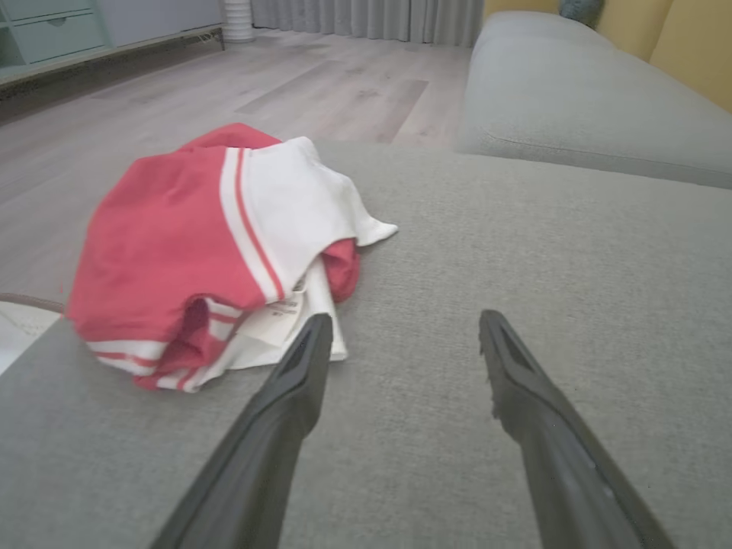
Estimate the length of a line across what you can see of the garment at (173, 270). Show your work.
Real span ≈ 17.7 cm
Opposite edges: (76, 330), (335, 172)
Span in the image = √((335 − 76)² + (330 − 172)²) = 303 px
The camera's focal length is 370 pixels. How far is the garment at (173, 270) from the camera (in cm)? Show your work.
Depth = focal length × real span / span in the image = 370 × 17.7 / 303 = 21.6 cm
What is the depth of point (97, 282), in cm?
18.9
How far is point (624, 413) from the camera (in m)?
0.173
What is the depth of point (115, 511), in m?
0.145
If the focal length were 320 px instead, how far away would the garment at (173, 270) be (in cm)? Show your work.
Depth = focal length × real span / span in the image = 320 × 17.7 / 303 = 18.7 cm
